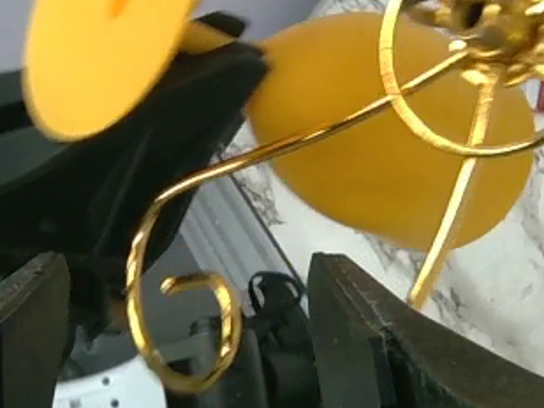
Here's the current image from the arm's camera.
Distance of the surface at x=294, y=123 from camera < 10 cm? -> no
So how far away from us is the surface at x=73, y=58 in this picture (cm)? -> about 17.7 cm
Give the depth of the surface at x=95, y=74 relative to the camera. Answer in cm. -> about 16.8 cm
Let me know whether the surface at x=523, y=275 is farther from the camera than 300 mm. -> yes
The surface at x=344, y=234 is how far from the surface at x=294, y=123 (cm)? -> about 37.5 cm
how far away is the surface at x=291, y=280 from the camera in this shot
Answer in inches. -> about 23.9 in
